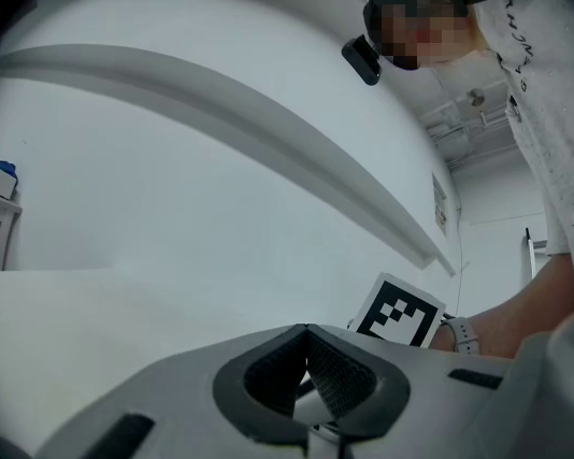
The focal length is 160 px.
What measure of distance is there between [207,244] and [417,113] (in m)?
2.530

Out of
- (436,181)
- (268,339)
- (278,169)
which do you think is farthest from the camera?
(436,181)

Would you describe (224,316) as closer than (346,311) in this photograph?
Yes

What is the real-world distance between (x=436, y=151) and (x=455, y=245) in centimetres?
127.6

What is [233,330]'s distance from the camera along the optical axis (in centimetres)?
46.6

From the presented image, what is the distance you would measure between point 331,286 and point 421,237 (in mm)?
825

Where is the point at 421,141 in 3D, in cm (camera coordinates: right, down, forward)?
(132.9, -94.2, 123.4)

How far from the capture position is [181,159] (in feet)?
1.632

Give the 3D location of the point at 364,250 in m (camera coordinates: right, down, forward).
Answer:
(0.407, 0.109, 0.782)

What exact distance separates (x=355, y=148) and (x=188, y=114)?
69.2 cm

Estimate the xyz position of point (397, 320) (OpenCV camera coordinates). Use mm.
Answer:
(88, 73, 101)

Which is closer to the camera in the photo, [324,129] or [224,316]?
[224,316]

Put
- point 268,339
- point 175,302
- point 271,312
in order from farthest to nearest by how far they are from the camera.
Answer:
point 271,312 > point 175,302 > point 268,339

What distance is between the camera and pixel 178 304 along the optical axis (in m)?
0.420

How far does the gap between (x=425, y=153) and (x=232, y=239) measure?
5.963ft

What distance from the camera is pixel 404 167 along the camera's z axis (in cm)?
86.0

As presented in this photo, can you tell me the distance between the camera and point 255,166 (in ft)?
1.995

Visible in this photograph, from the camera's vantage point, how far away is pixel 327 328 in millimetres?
92

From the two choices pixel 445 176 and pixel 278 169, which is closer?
pixel 278 169

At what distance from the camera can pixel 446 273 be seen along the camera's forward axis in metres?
1.139

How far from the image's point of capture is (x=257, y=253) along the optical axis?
1.820 feet

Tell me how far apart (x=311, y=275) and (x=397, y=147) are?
98.1 centimetres

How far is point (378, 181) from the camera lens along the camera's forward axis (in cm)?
67.9
